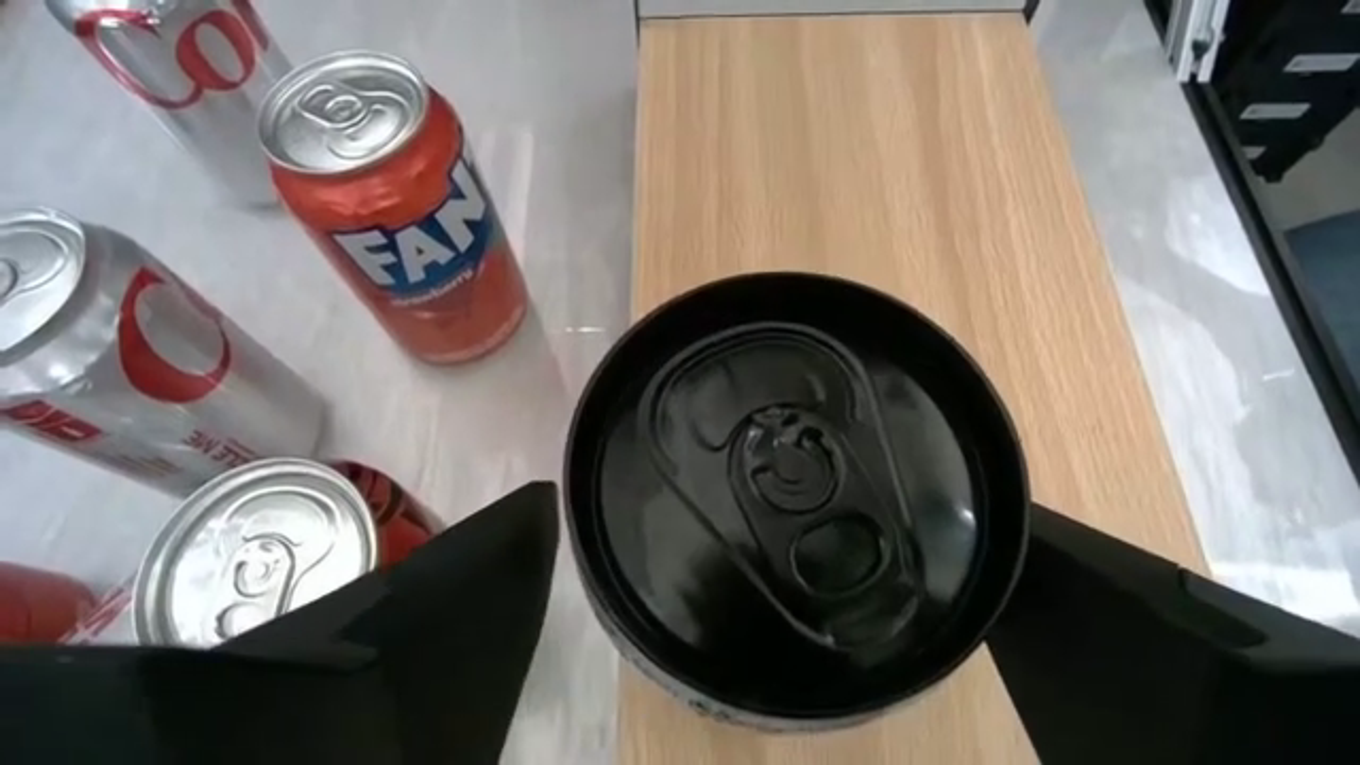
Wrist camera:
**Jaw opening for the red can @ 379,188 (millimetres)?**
58 mm

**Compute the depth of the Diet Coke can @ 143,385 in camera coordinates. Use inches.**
8.2 in

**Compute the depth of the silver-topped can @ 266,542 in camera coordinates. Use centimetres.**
16.0 cm

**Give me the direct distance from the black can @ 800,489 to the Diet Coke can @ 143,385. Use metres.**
0.217 m

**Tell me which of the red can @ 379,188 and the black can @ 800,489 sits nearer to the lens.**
the black can

